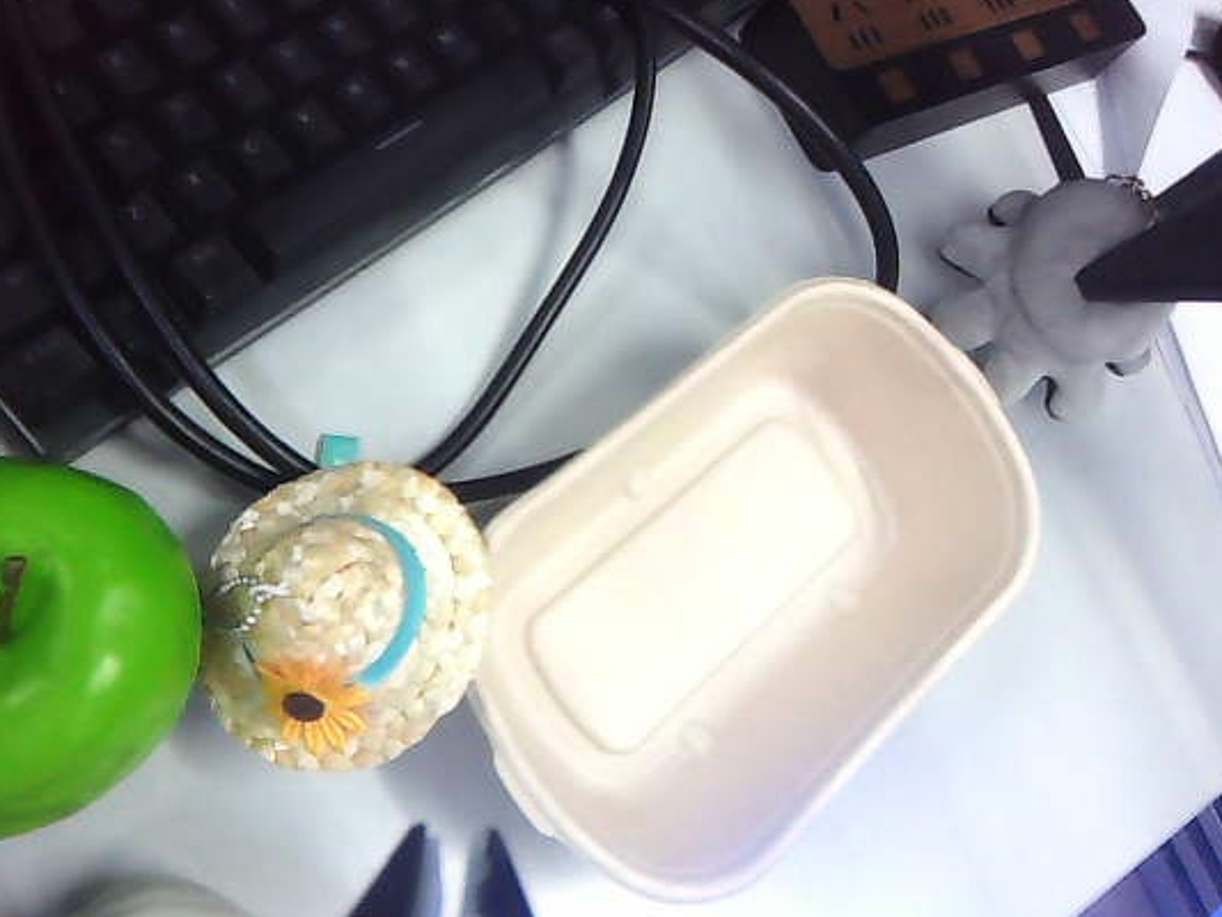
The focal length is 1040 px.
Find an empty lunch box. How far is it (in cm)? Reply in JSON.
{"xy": [950, 565], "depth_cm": 36.2}
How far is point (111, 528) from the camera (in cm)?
21.8
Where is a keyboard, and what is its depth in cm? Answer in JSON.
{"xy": [264, 81], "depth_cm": 30.0}
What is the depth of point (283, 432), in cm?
30.6
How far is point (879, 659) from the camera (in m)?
0.343
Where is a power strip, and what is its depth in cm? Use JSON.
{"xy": [950, 12], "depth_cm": 43.7}
